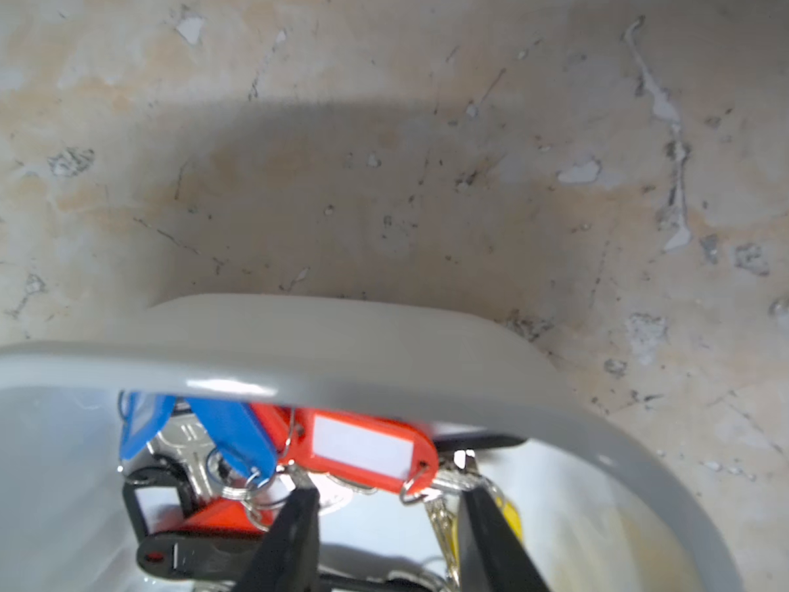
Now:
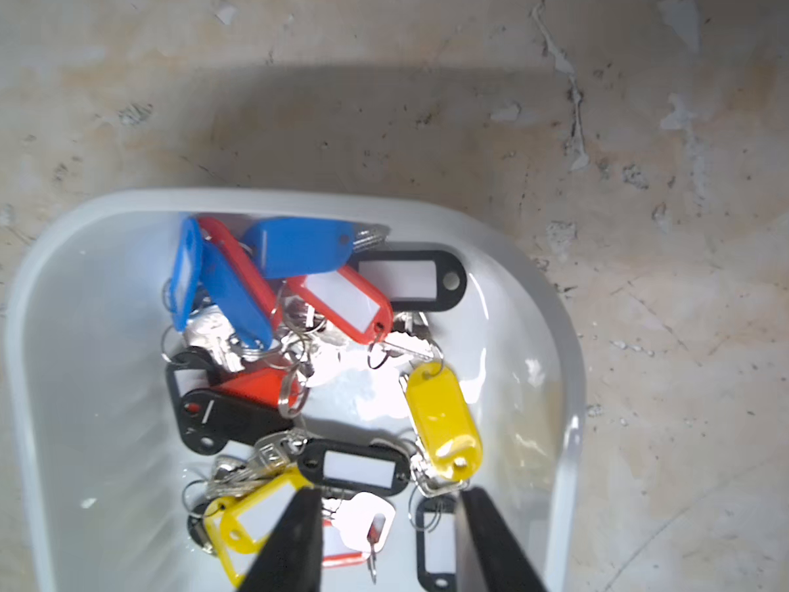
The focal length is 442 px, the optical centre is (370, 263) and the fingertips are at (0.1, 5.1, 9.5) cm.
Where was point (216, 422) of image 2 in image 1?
[189, 566]
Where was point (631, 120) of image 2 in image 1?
[753, 186]
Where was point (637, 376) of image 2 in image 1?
[731, 503]
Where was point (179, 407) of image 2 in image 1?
[141, 548]
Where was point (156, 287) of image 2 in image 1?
[109, 394]
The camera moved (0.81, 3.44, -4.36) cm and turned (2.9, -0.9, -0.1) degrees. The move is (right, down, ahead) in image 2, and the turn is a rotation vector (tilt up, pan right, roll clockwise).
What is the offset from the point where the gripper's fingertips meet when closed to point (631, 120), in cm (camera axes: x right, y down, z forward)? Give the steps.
In image 1: (753, 186)
Lens distortion: small
With the camera's turn undone = (753, 186) rotated by (-2.9, 0.9, 0.1) degrees = (762, 209)
Shift in x = 762 - 631 = 131 px
Pixels from centre = 762 - 370 = 392 px
Depth = (focal length * move right - pixels from centre * move ahead) / shift = (442 * 0.81 - 392 * (-4.36)) / 131 = (358.02 - (-1709.12)) / 131 = 2067.14 / 131 = 15.8 cm
Right of the camera ≈ 9.3 cm
Down from the camera ≈ -4.8 cm
From the fingertips = (right, down, depth) - fingertips = (9.3, -4.8, 15.8) - (0.1, 5.1, 9.5) = (9.2, -9.9, 6.3) cm
Between the fingers? no
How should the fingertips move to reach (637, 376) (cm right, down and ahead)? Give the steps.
In image 1: (731, 503)
Lens distortion: small
With the camera's turn undone = (731, 503) rotated by (-2.9, 0.9, 0.1) degrees = (753, 537)
Shift in y = 537 - 376 = 161 px
Pixels from centre = 537 - 263 = 274 px
Depth = (focal length * move down - pixels from centre * move ahead) / shift = (442 * 3.44 - 274 * (-4.36)) / 161 = (1520.48 - (-1194.64)) / 161 = 2715.12 / 161 = 16.9 cm
Right of the camera ≈ 10.3 cm
Down from the camera ≈ 4.0 cm
From the fingertips = (right, down, depth) - fingertips = (10.3, 4.0, 16.9) - (0.1, 5.1, 9.5) = (10.2, -1.1, 7.4) cm
Between the fingers? no
